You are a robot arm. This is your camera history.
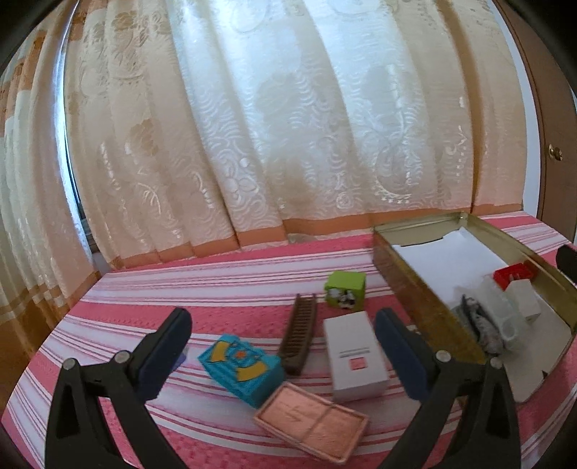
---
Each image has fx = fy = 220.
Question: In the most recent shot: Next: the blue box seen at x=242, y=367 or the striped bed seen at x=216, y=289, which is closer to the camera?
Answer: blue box

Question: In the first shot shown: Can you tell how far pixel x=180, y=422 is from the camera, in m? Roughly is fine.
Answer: 0.13

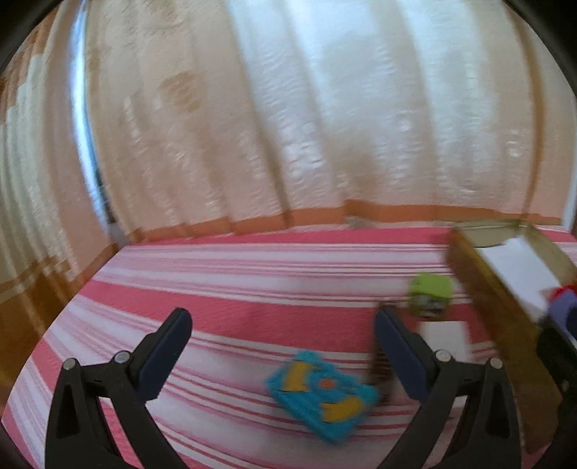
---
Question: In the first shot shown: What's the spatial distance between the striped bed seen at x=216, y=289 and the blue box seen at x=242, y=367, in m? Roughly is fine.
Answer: 0.18

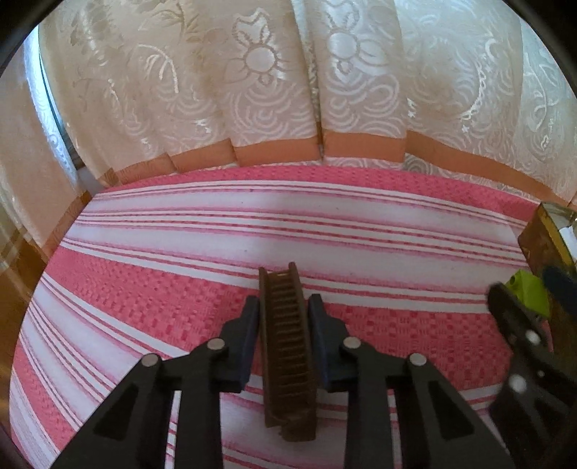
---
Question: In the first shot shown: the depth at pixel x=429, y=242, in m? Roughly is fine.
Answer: 0.30

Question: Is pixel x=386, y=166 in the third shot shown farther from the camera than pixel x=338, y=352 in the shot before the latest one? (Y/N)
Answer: Y.

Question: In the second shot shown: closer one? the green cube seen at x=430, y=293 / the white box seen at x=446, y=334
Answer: white box

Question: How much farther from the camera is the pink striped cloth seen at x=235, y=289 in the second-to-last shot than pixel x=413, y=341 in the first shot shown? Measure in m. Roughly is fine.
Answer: 0.18

